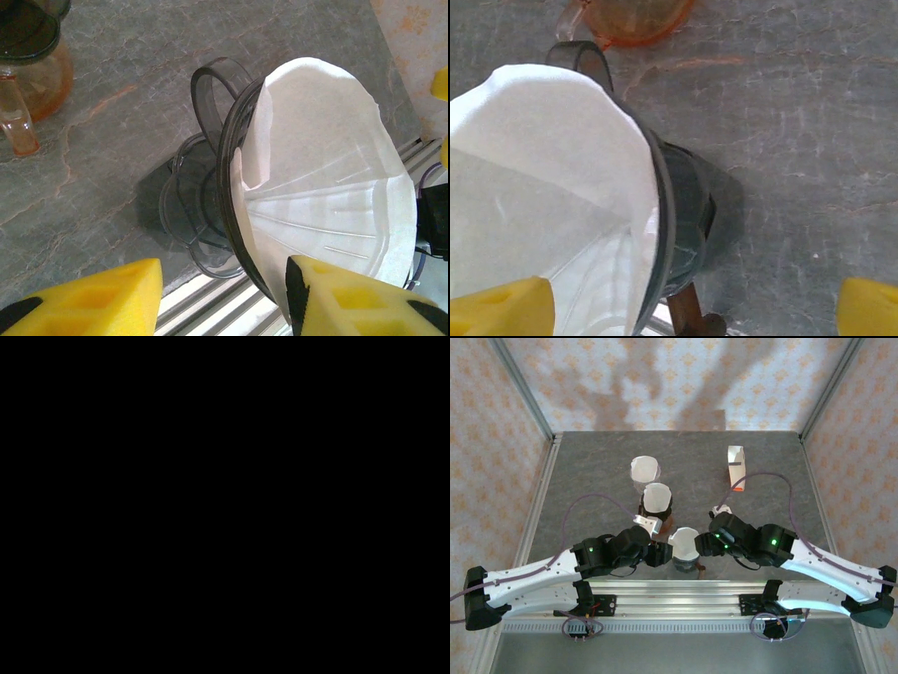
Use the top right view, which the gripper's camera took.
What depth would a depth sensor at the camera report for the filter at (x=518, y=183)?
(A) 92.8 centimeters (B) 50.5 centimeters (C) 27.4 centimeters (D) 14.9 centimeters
D
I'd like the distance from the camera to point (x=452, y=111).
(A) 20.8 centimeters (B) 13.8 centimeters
B
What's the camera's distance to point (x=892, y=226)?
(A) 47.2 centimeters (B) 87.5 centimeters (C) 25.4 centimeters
C
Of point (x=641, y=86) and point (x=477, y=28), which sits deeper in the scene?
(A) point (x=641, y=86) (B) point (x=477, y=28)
B
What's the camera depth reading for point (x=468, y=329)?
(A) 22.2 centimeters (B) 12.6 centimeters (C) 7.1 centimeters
C
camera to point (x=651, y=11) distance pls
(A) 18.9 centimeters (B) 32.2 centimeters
B
